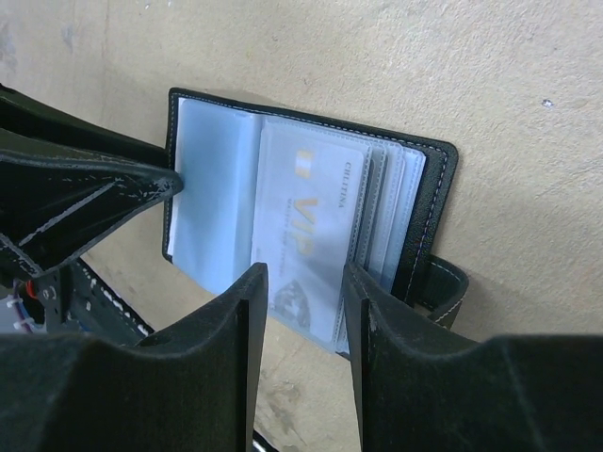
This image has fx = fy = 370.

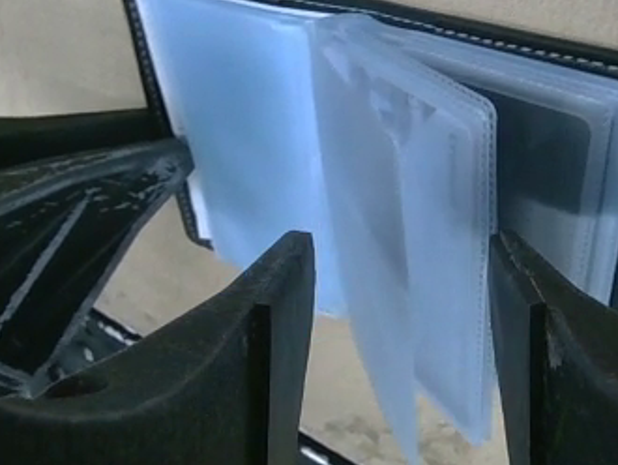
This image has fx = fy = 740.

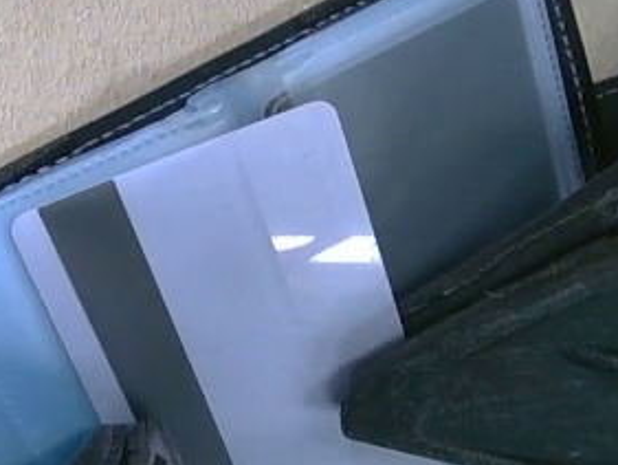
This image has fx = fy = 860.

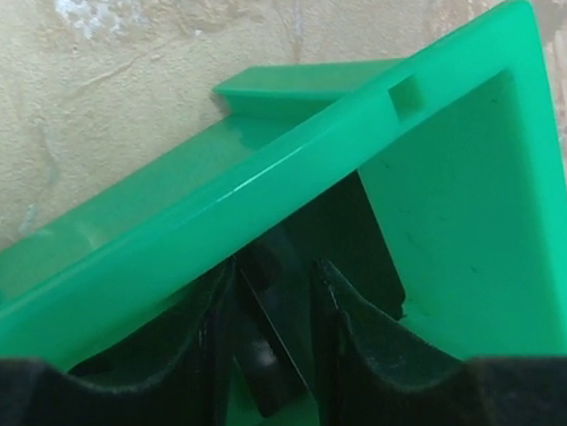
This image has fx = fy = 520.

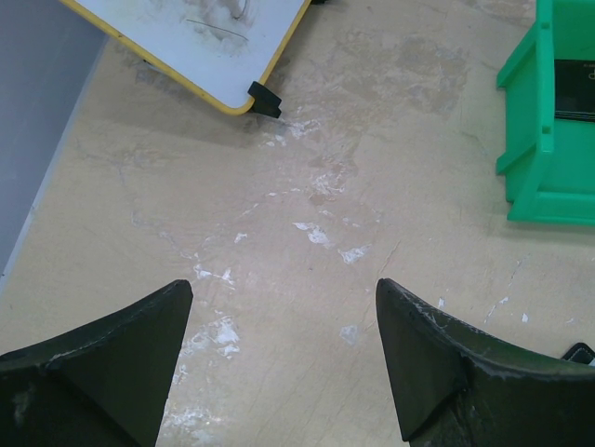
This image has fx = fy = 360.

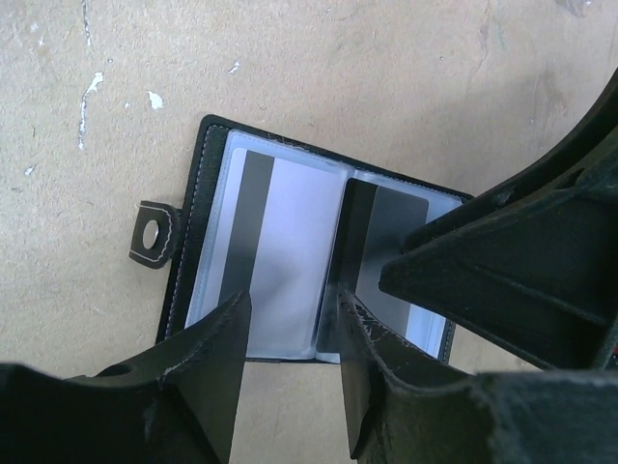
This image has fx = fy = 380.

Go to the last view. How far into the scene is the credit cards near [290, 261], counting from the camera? Around 173 millimetres.
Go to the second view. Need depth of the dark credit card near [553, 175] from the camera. Estimated at 150 millimetres.
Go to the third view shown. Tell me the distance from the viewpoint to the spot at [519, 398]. I'd say 139 millimetres.
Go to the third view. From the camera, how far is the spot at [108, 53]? Roughly 139 millimetres from the viewpoint.
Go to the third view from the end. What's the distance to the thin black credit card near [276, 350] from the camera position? I'd estimate 171 millimetres.
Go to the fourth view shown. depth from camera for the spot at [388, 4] About 178 millimetres.
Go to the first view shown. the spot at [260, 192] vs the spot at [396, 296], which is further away The spot at [260, 192], I'd say.
